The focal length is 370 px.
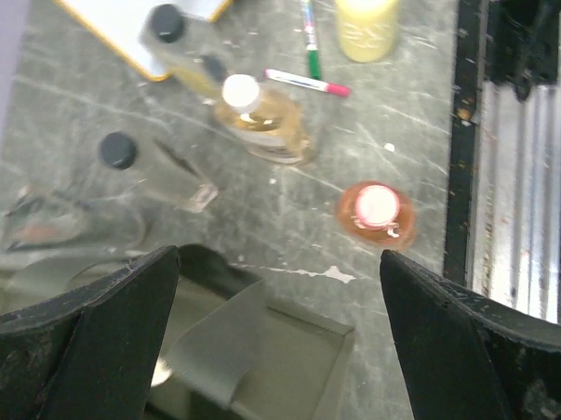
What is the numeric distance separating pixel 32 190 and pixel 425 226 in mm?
438

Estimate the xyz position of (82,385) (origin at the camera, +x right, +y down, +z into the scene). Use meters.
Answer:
(-0.043, 0.038, 0.079)

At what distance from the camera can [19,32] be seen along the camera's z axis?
24.73 inches

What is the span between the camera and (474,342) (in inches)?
3.03

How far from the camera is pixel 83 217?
0.418 meters

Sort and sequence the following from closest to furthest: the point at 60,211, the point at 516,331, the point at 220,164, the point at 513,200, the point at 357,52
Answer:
the point at 516,331
the point at 60,211
the point at 513,200
the point at 357,52
the point at 220,164

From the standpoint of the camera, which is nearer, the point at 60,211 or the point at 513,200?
the point at 60,211

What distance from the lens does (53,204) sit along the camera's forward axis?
382 mm

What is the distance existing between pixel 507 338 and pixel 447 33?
0.516m

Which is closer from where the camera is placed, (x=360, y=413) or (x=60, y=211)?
(x=60, y=211)

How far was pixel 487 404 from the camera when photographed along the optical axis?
0.237 feet

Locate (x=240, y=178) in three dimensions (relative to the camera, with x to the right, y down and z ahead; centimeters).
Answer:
(-5.6, -4.3, 50.9)

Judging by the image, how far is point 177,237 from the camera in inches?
20.34

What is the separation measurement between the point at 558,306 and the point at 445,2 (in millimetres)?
406

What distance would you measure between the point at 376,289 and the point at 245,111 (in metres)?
0.267

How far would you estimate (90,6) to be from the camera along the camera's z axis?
484 millimetres

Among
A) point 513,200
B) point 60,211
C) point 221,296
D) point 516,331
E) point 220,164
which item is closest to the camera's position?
point 516,331

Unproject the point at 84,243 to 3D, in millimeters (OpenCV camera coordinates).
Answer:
(-235, 41, 435)

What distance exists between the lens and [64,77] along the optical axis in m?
0.600

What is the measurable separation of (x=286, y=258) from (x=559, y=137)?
36.2cm

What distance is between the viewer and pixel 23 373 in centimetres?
5.9

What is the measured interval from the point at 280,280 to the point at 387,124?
247mm

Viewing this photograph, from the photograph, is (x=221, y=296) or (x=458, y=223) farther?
(x=458, y=223)
